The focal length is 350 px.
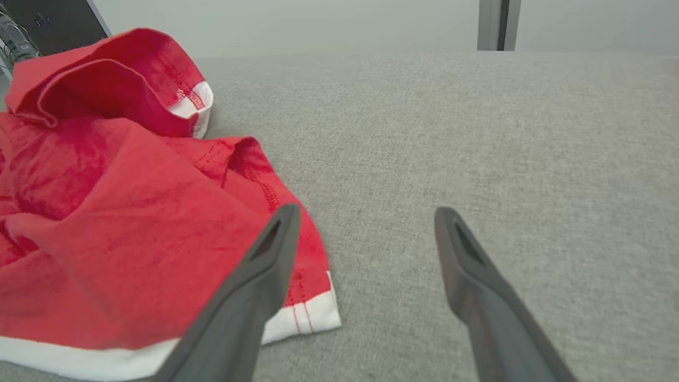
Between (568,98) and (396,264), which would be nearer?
(396,264)

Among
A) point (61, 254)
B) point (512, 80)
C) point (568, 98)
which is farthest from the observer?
point (512, 80)

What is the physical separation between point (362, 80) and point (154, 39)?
16.3cm

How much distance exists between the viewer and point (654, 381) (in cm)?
10.0

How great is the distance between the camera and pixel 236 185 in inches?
7.53

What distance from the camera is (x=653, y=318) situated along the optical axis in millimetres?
113

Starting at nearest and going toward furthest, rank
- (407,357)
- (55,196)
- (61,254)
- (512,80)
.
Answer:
(407,357)
(61,254)
(55,196)
(512,80)

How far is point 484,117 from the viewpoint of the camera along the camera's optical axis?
0.23 metres

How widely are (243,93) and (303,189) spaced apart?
177mm

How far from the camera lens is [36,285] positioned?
16.2 cm

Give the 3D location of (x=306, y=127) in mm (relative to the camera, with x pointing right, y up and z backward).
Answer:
(-24, 47, -260)

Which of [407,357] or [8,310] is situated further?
[8,310]

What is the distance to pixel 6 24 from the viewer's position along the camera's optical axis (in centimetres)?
148.8

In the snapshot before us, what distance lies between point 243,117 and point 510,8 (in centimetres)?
50.3

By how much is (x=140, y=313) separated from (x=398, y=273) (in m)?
0.11

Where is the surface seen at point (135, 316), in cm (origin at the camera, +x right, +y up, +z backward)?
(-8.2, -5.1, -14.3)

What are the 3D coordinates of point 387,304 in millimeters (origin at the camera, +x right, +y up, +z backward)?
(20, -48, -142)

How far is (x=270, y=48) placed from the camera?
79.9 centimetres

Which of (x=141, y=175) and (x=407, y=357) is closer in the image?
(x=407, y=357)

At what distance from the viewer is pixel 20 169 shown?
0.647ft

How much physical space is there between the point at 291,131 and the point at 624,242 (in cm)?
21.2

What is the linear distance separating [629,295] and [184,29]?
1000 mm

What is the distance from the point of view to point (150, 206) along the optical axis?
6.15 inches
